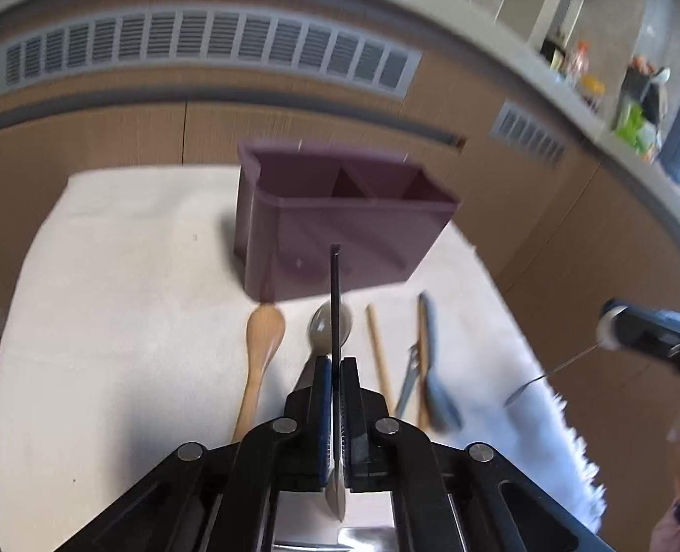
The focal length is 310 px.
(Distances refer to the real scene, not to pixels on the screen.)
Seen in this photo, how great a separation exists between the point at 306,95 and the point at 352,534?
45.6 centimetres

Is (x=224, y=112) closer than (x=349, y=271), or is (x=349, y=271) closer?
(x=349, y=271)

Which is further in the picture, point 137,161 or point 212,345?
point 137,161

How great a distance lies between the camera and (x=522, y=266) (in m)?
0.802

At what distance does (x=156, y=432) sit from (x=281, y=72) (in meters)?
0.392

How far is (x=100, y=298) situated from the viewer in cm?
20.0

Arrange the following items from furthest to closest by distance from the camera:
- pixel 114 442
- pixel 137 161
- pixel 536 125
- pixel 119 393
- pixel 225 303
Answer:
pixel 536 125, pixel 137 161, pixel 225 303, pixel 119 393, pixel 114 442

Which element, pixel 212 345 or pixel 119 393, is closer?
pixel 119 393

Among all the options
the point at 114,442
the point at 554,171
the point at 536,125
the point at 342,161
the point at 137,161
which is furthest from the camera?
the point at 554,171

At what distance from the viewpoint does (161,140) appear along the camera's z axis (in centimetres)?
32.2

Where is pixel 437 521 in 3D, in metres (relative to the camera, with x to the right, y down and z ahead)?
(0.021, 0.051, 0.046)

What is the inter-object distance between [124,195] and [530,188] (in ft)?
2.636

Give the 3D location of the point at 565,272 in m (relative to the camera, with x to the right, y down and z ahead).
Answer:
(0.615, -0.015, 0.668)

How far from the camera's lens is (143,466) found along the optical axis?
0.135 metres

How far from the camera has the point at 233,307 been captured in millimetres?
242

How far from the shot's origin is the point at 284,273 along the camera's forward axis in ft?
0.752

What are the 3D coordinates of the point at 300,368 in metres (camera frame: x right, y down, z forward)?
(-0.030, 0.070, 0.224)

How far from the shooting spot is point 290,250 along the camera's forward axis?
0.699ft

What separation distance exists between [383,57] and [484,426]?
17.47 inches

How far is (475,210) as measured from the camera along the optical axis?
2.040ft

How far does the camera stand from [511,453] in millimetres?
214

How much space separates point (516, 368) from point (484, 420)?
0.085 metres

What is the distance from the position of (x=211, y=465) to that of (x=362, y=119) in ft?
1.460
